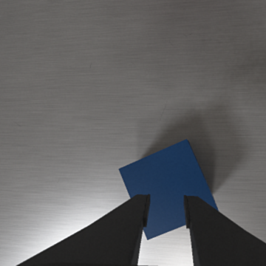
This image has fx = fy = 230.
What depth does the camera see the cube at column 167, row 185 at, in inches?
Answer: 5.6in
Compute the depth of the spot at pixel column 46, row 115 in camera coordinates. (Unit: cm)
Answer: 22.1cm
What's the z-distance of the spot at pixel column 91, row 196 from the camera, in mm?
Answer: 205mm
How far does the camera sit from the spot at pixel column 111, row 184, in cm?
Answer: 20.1cm
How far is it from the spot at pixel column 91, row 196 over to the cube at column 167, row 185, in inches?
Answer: 3.5in
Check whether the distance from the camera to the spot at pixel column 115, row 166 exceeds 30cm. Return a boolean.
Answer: false
